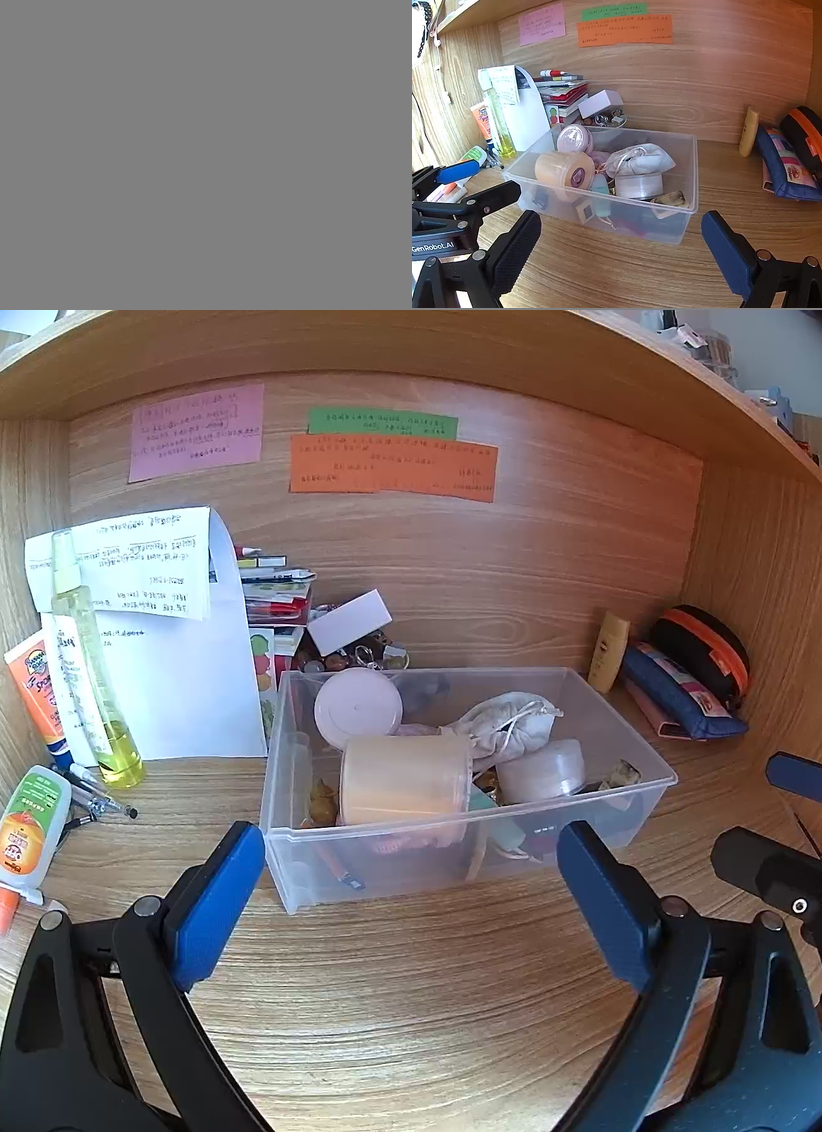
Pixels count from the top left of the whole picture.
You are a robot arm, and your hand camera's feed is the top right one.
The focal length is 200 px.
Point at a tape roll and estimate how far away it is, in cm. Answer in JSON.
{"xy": [639, 184], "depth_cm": 25.0}
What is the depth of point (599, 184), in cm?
28.4
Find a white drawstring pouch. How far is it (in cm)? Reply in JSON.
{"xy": [639, 160], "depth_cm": 27.3}
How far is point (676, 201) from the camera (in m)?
0.215
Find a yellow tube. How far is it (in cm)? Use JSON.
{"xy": [749, 130], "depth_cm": 32.9}
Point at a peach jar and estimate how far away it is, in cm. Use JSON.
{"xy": [559, 170], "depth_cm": 24.0}
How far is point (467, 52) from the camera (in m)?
0.337
